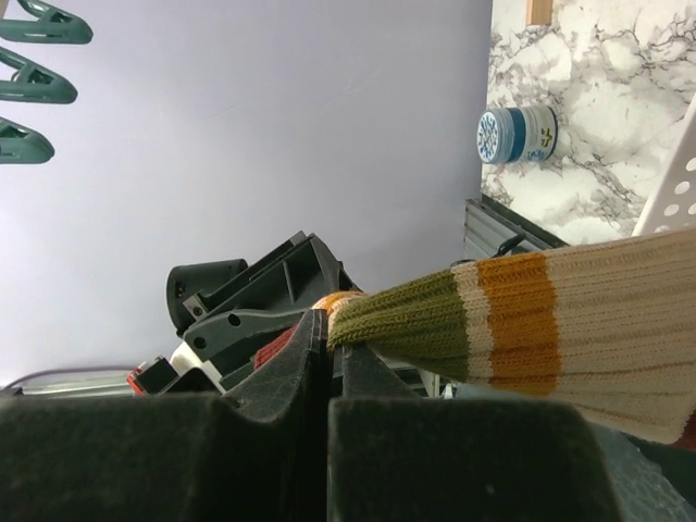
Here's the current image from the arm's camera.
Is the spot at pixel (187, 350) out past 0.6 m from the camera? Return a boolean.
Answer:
false
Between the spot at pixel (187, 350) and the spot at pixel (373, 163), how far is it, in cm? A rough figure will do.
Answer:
52 cm
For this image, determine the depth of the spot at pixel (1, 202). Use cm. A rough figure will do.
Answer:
68 cm
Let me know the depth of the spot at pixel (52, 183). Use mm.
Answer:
674 mm
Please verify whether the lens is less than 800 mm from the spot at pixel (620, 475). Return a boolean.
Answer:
true
